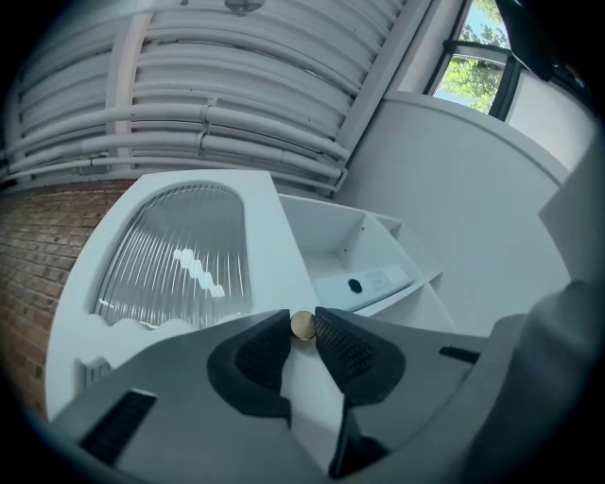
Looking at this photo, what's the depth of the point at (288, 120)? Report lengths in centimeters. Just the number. 109.0
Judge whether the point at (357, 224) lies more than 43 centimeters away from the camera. yes
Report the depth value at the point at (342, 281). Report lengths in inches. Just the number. 9.5
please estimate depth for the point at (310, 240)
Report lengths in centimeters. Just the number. 56.6
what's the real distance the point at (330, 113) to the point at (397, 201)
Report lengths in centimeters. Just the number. 107.2
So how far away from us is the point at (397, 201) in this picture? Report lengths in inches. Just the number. 35.8
